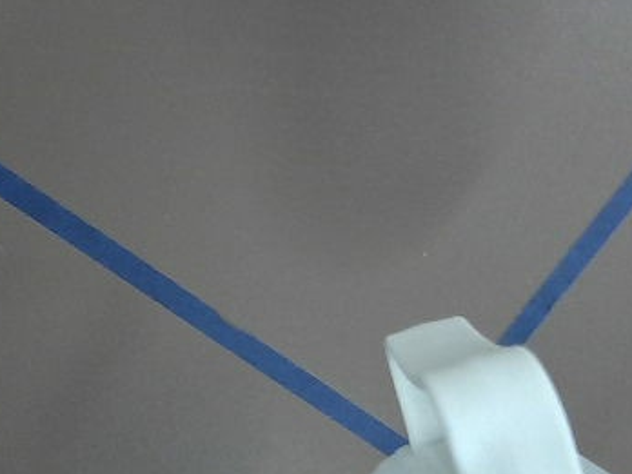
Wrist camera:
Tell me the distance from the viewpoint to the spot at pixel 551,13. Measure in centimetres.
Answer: 30.4 centimetres
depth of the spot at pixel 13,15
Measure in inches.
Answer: 11.0 inches
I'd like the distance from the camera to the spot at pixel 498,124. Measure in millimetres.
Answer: 309 millimetres
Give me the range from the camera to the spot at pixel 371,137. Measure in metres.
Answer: 0.304 metres
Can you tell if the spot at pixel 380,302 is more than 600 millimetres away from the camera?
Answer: nope
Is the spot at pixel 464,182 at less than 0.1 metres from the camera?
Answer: nope
